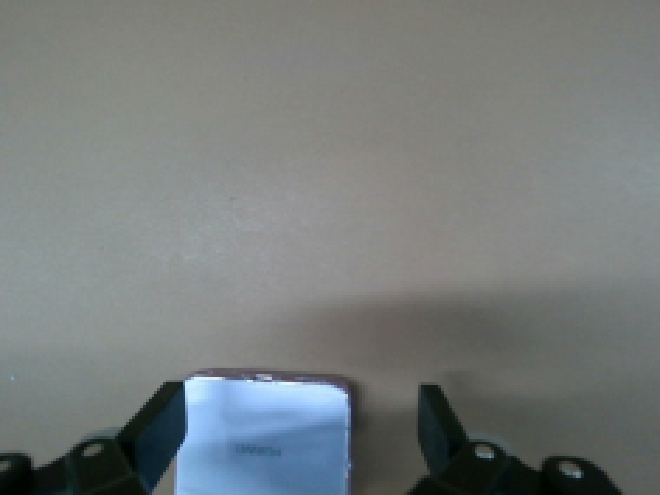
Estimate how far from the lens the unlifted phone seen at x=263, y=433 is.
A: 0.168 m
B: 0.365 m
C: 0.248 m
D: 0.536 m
A
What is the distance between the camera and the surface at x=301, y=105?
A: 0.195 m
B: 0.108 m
A
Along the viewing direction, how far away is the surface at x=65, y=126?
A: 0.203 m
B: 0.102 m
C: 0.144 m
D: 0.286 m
A
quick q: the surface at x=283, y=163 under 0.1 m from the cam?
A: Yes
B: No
B
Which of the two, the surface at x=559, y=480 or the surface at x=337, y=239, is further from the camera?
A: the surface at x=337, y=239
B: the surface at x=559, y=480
A
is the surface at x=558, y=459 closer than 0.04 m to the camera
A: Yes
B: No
B
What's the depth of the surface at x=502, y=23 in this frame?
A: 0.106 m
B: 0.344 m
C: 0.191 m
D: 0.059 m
C
